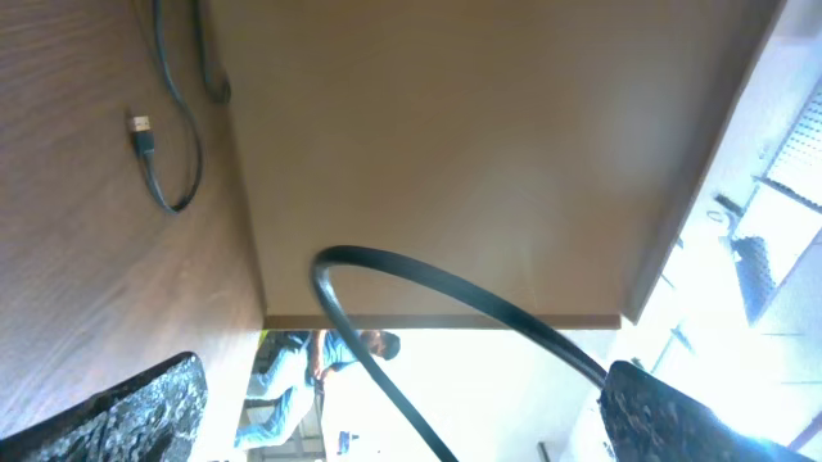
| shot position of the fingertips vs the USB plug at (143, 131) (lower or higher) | lower |
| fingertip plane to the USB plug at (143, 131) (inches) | 12 |
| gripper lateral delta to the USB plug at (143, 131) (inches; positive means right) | -9 |
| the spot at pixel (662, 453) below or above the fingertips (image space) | below |
